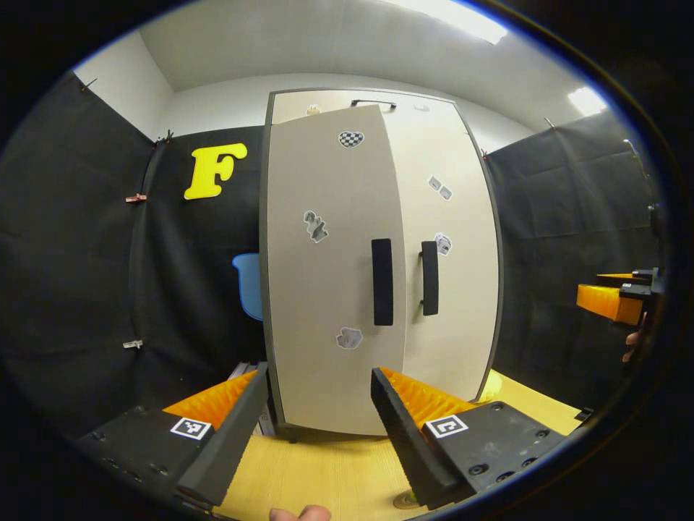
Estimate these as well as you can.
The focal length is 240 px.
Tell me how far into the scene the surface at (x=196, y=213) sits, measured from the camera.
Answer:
about 0.819 metres
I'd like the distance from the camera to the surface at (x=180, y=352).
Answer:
about 0.735 metres
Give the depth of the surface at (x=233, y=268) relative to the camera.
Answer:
about 0.853 metres
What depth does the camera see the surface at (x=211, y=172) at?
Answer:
about 0.843 metres
